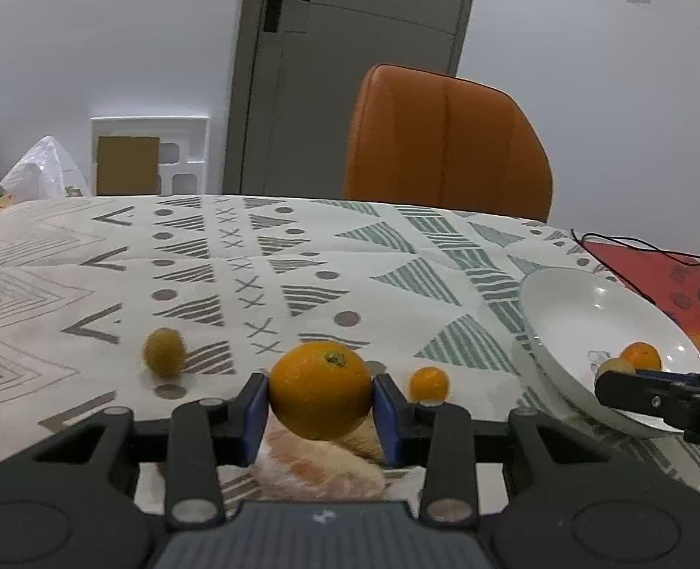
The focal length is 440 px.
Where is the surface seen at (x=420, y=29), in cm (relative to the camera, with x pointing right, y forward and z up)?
(29.2, 148.6, 99.7)

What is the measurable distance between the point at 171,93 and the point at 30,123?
58.2 centimetres

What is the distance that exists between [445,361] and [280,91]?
1.461 metres

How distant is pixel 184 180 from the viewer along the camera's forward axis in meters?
1.539

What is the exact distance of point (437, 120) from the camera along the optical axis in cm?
76.2

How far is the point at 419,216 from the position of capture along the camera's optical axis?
509 mm

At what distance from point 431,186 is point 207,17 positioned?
1.095 m

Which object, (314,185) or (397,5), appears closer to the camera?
(397,5)

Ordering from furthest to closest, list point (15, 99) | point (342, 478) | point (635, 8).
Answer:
point (15, 99), point (635, 8), point (342, 478)

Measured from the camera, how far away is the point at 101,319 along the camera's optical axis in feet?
0.841

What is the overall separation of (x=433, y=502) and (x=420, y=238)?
396 millimetres

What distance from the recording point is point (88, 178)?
1400 mm

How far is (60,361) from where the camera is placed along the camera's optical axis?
217 mm

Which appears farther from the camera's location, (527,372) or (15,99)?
(15,99)

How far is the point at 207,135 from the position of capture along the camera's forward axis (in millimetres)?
1488

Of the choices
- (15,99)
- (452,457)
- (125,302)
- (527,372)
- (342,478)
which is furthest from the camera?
(15,99)

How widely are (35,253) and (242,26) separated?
1352 mm

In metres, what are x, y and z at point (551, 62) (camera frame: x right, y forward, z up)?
(0.638, 1.125, 0.686)

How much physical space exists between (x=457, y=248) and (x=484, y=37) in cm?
139.2

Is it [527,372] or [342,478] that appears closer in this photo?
[342,478]

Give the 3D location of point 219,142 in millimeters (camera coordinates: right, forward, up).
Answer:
(-489, 1530, 537)

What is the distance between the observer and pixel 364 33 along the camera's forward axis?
4.743 ft

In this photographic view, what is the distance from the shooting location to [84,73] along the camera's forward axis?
122.2 cm
